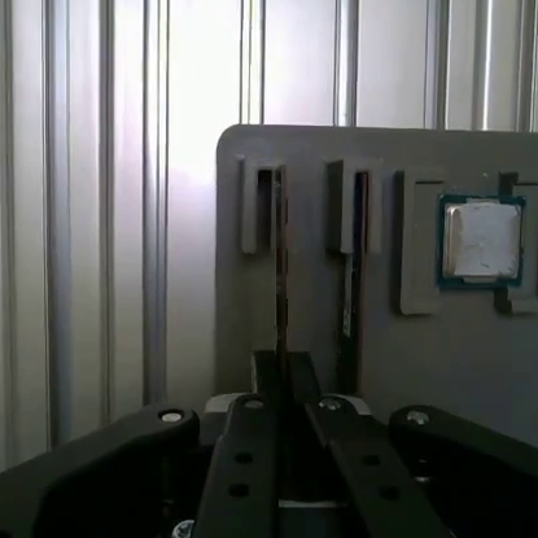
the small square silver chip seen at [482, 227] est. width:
32 mm
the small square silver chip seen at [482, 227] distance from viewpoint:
201 mm
